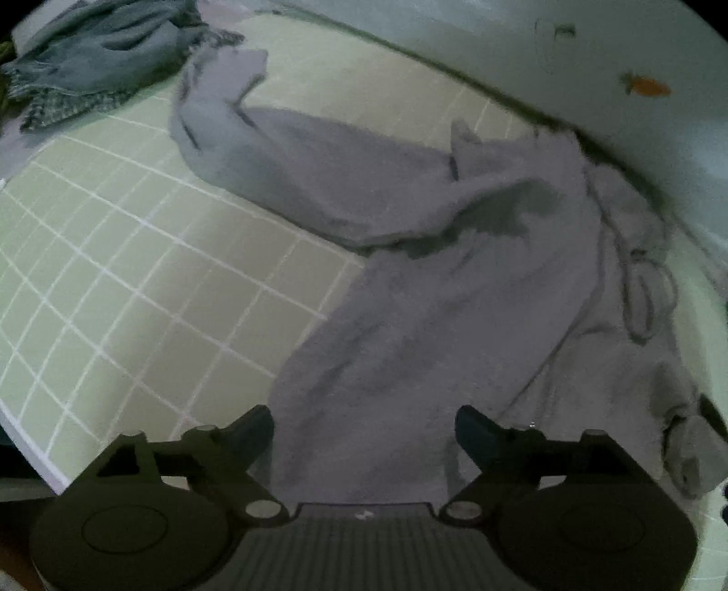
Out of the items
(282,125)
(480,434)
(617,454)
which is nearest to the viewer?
(617,454)

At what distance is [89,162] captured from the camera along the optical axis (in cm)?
22.3

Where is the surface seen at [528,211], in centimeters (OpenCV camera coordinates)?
(14.5, -10.2, 25.9)

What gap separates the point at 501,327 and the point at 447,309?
1.62 inches

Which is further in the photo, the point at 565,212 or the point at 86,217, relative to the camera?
the point at 565,212

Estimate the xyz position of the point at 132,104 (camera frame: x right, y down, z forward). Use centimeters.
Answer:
(-25.7, -25.4, 25.8)

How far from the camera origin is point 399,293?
8.32 inches

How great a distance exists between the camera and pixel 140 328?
186 millimetres

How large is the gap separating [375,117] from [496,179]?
14.6 cm

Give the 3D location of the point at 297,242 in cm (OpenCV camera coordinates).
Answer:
(-4.3, -6.0, 22.7)

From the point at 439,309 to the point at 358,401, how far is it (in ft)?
0.258

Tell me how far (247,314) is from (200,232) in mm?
75

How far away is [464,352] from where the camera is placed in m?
0.204

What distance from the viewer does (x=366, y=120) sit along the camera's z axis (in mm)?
288

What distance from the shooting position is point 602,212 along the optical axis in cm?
29.5

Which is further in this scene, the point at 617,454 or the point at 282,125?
the point at 282,125

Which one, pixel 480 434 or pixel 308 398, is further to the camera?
pixel 308 398

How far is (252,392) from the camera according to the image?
18.6 centimetres

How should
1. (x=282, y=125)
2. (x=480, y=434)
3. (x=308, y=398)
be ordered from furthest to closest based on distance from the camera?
(x=282, y=125), (x=308, y=398), (x=480, y=434)

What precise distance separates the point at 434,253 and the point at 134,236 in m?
0.219

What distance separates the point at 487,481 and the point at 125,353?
209 millimetres

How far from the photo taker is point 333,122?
280 mm

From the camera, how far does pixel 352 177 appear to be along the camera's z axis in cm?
25.6
